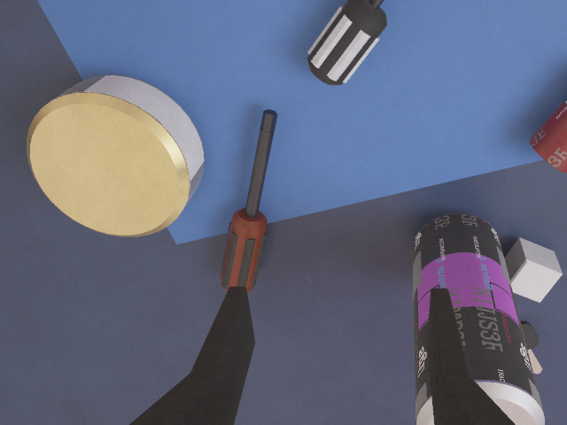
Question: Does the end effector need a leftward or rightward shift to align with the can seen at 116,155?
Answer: Left.

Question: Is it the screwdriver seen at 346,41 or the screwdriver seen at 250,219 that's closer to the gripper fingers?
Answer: The screwdriver seen at 346,41.

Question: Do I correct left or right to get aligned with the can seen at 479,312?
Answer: Right.

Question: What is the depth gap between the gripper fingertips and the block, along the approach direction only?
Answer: 15.2 centimetres.

